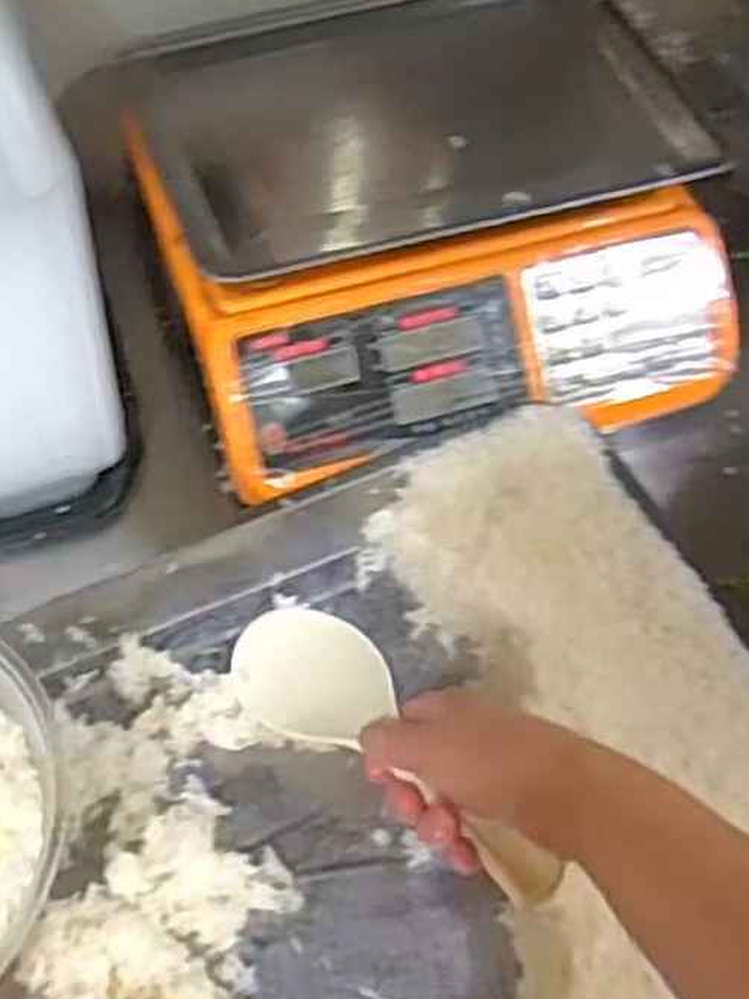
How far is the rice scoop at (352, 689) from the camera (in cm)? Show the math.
Endpoints: (236, 641), (564, 867)
True size ≈ 20.2 cm
Size in pixels = √((564 - 236)² + (867 - 641)²) = 398 px
Focal length ≈ 1080 px
Distance from the camera = focal length · true size / size in pixels = 1080 · 20.2 / 398 = 54.8 cm
